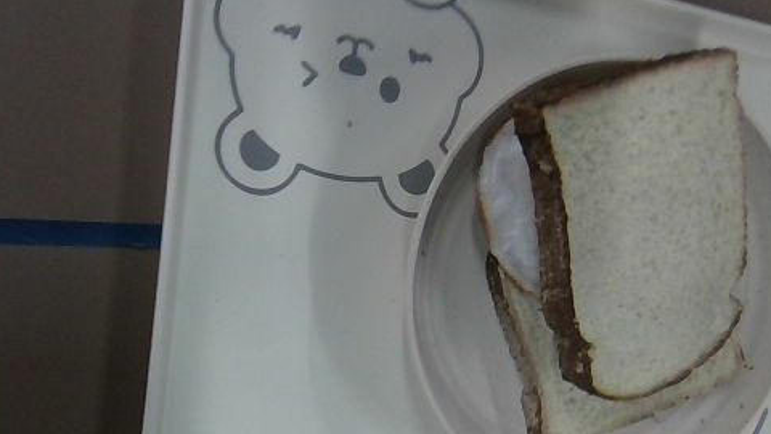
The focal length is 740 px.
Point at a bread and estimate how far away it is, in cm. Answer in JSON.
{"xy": [633, 156], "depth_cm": 28.5}
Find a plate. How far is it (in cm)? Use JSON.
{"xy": [458, 346], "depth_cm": 34.0}
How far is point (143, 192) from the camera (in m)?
0.300
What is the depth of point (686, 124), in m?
0.287
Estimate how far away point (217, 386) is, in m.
0.318
